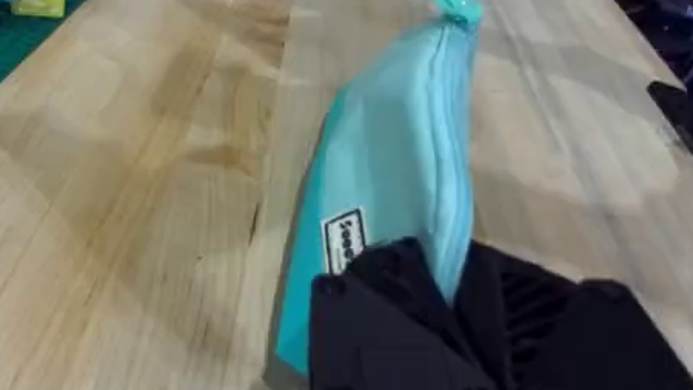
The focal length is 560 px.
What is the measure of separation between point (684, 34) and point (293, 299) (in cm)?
162.8

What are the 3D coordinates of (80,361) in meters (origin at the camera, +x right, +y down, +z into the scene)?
(-0.098, 0.061, 0.198)

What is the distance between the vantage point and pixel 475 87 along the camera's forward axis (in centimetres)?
47.9

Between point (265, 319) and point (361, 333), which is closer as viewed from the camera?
point (361, 333)

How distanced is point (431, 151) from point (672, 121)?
1.476ft

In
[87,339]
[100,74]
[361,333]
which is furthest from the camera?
[100,74]

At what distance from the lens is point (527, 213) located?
1.217ft

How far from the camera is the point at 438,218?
0.20 metres

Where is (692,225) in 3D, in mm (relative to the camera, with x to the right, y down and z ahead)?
(254, 23, 435)

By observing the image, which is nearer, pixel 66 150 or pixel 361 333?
pixel 361 333

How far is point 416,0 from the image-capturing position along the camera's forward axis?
576 millimetres

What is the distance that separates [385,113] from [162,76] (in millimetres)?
162

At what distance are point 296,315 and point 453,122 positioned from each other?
0.328 feet

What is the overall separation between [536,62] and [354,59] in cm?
21.7

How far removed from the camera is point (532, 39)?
60.6 centimetres

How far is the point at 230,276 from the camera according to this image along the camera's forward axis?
0.25 metres

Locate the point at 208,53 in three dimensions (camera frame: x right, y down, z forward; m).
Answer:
(-0.093, -0.096, 0.375)

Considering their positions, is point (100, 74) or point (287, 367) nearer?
point (287, 367)

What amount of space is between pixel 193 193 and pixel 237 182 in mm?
27

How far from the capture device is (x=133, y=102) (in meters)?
0.31

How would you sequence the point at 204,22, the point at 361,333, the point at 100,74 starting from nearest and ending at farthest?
the point at 361,333
the point at 100,74
the point at 204,22

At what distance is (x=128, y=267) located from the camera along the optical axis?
23.4cm

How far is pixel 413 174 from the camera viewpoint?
21.9 centimetres
